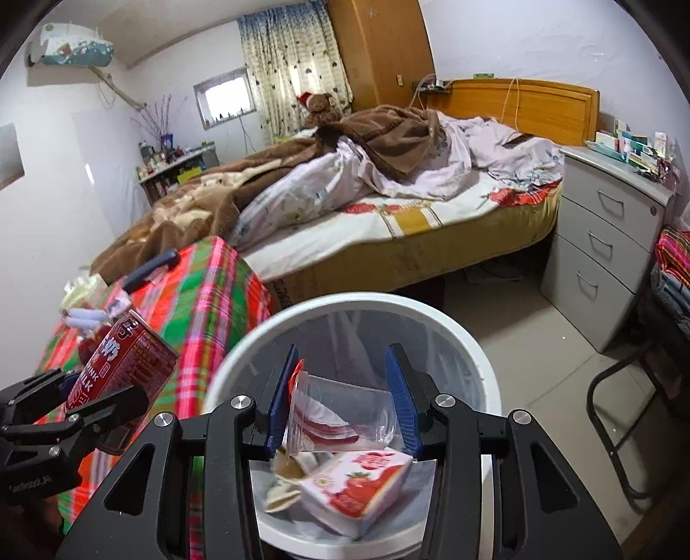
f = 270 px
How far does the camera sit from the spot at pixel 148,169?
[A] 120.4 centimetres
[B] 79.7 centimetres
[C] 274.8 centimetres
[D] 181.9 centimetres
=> [D]
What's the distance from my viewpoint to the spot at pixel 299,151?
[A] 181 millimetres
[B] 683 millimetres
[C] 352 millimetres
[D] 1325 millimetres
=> [D]
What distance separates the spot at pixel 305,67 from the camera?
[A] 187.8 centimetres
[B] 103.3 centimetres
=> [A]
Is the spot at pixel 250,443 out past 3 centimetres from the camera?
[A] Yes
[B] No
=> [A]
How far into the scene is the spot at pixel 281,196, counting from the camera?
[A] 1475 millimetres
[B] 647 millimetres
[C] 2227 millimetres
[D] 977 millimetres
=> [B]
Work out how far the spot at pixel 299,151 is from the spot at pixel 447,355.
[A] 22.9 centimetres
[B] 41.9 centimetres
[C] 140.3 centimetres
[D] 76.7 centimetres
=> [C]
